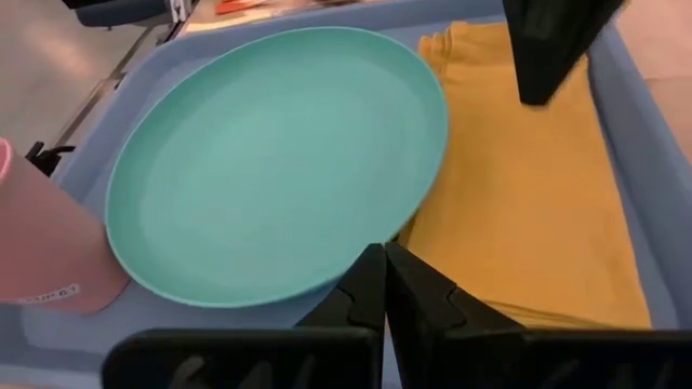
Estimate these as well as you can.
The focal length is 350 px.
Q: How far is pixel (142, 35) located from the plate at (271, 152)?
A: 2777 millimeters
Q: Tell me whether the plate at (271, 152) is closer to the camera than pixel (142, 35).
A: yes
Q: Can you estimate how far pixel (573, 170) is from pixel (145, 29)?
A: 2980 millimeters
